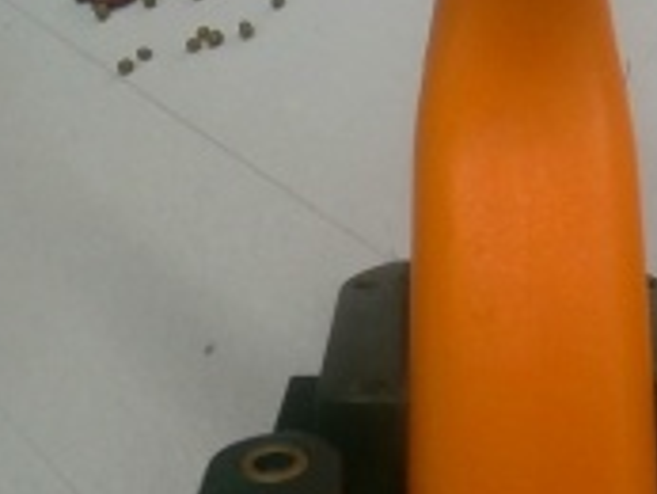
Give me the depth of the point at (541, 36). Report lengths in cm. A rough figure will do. 8 cm
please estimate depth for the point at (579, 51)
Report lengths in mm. 81 mm
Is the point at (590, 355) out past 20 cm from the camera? no
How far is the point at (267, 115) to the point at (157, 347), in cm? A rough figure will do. 8 cm
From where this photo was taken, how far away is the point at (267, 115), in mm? 254 mm
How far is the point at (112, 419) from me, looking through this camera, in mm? 204 mm
